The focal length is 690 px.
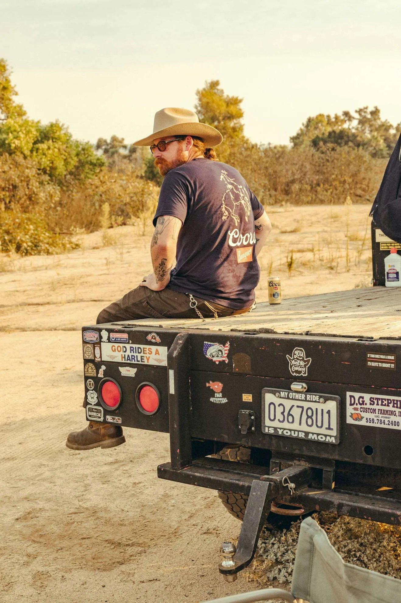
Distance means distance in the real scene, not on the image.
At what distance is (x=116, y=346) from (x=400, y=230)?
1.68 metres

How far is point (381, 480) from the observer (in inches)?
111

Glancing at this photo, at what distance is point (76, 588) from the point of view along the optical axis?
332cm

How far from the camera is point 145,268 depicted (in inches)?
527

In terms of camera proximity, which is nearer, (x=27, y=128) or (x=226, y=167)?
(x=226, y=167)

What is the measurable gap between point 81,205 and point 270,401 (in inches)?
689

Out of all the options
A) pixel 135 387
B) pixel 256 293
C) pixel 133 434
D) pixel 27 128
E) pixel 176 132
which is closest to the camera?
pixel 135 387

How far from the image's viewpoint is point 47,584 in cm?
336

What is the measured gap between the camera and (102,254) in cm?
1539

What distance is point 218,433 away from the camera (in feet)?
10.1

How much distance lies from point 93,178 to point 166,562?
19329 mm

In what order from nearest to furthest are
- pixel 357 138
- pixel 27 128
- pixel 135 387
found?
pixel 135 387 < pixel 27 128 < pixel 357 138

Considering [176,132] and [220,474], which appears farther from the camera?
[176,132]

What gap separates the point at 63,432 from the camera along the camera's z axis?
5.45 metres

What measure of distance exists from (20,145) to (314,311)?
20.4 meters

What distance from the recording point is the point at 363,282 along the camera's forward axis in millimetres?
10266

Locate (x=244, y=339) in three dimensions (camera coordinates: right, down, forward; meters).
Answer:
(0.19, 0.16, 2.93)

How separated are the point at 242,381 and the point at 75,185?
20377mm

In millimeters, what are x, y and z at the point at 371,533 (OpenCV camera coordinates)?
(856, 1163, 3475)

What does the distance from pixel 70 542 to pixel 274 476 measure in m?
1.62

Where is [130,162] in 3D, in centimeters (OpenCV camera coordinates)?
(-497, -995, 4947)

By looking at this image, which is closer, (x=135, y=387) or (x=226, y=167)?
(x=135, y=387)

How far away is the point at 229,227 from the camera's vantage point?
13.3 feet
